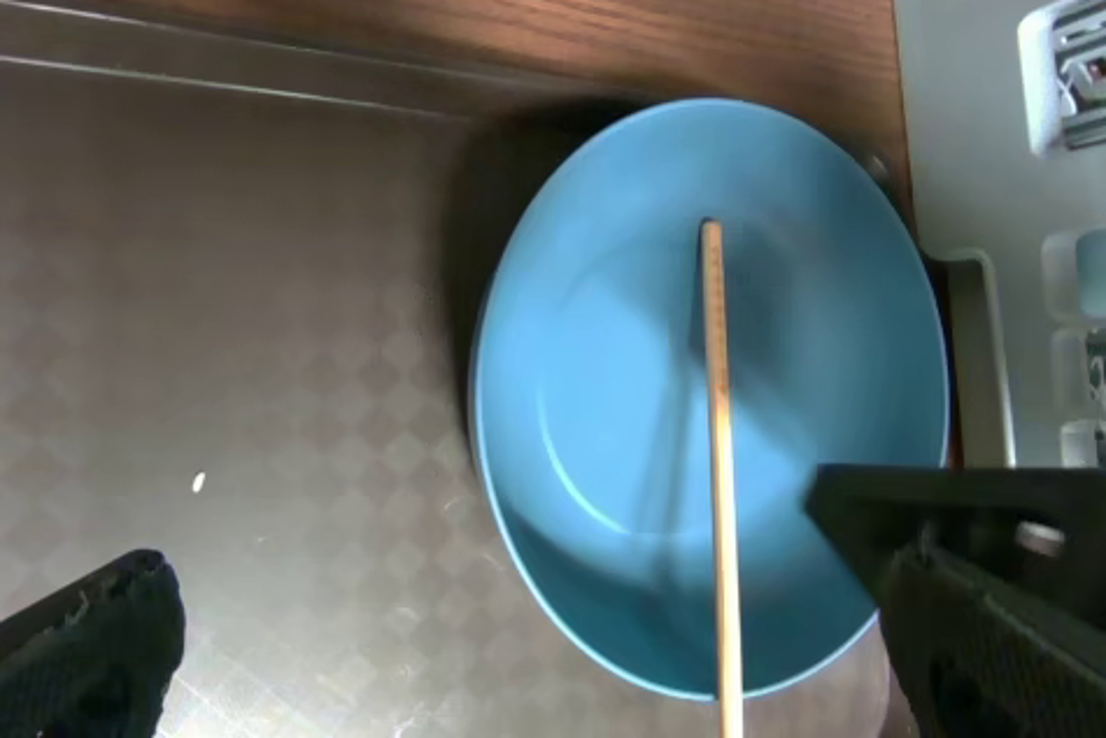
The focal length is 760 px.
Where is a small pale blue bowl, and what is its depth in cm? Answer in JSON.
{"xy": [590, 364], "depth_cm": 28.5}
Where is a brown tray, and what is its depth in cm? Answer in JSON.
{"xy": [143, 224], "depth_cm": 22.8}
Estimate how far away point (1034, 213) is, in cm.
32.2
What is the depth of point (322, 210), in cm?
25.1
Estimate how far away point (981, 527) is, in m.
0.178
